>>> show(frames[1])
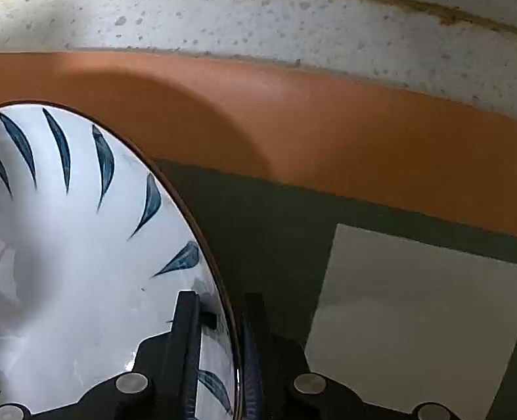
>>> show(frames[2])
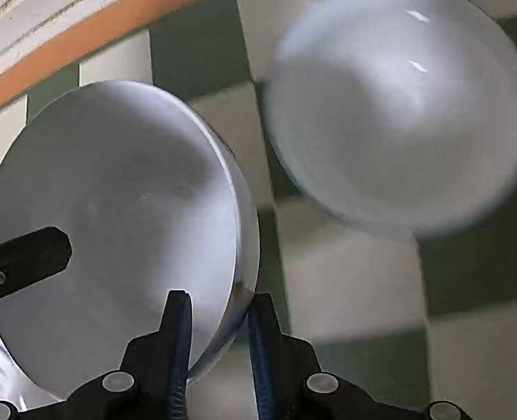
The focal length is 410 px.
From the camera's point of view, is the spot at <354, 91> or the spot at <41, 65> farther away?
the spot at <41, 65>
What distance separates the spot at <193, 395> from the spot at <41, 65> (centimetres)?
31.8 centimeters
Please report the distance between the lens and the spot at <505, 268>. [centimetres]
18.3 centimeters
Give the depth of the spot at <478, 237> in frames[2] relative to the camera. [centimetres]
19.1 centimeters
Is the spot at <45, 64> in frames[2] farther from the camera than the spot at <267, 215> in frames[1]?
yes
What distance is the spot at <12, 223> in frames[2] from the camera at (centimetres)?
14.9 centimeters
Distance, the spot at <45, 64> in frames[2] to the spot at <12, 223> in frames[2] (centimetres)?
24.8 centimeters
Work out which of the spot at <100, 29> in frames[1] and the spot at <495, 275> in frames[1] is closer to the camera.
the spot at <495, 275> in frames[1]
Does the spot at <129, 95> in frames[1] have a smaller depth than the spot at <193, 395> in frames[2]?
yes
